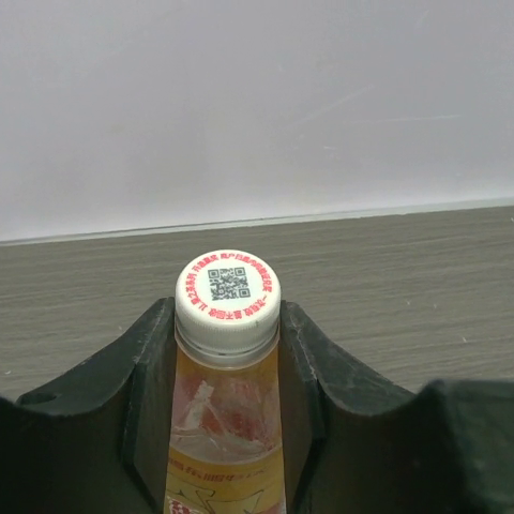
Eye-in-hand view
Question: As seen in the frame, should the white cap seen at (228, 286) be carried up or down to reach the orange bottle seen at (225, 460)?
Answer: Down

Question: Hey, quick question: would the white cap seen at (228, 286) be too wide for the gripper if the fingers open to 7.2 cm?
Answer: No

